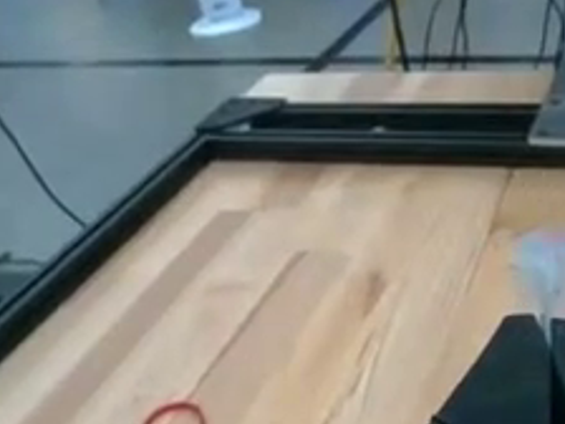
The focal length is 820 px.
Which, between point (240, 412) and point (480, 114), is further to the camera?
point (480, 114)

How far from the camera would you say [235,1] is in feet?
12.477

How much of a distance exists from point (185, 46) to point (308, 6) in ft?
2.057

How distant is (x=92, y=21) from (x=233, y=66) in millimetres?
1274

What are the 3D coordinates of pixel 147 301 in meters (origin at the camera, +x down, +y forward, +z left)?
(0.060, 0.577, 0.086)

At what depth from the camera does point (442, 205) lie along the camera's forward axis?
1.942ft

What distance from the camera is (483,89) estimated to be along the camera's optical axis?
0.726 metres

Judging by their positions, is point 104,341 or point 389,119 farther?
point 389,119

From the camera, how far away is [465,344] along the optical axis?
458 mm

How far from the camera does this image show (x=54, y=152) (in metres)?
2.997

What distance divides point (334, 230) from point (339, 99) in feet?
0.718

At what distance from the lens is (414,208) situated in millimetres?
598

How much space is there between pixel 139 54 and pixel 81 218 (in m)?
1.405

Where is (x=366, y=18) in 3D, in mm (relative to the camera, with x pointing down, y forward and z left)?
(-819, 3490, -365)

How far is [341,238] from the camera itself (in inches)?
23.14

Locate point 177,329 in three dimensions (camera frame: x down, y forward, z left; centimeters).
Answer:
(7.4, 54.2, 6.2)

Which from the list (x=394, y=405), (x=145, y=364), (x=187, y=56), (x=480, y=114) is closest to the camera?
(x=394, y=405)

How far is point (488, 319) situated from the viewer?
47.0 cm

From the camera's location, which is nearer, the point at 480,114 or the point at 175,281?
the point at 175,281

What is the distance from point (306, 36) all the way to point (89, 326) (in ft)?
10.116

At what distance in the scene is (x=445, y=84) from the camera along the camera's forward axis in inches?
29.76

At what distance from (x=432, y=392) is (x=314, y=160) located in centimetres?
30.6

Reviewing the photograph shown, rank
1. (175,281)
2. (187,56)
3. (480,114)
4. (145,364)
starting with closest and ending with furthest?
(145,364) → (175,281) → (480,114) → (187,56)
